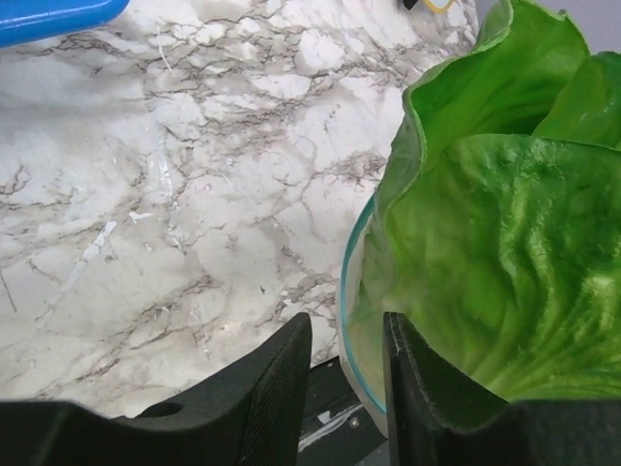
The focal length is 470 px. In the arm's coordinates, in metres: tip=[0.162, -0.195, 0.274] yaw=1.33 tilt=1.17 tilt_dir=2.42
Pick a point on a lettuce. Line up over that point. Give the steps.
Lettuce: at (584, 281)
Going straight down, the gripper lands at: (82, 309)
Error right in the picture ≈ 0.028 m
Error up in the picture ≈ 0.011 m
Picture right, in the arm's axes = (cos(yaw), sin(yaw)) = (cos(1.33), sin(1.33)) = (0.238, 0.971)
Picture up, in the arm's axes = (-sin(yaw), cos(yaw)) = (-0.971, 0.238)
Move = error right × picture right + error up × picture up = 0.028 × (0.238, 0.971) + 0.011 × (-0.971, 0.238) = (-0.004, 0.030) m
Goal = tip + move = (0.162, -0.195) + (-0.004, 0.030) = (0.158, -0.165) m
Length of the move = √((-0.004)² + 0.030²) = 0.030 m
Lined up before the move (within 0.02 m)? 0.030 ≥ 0.02, so no
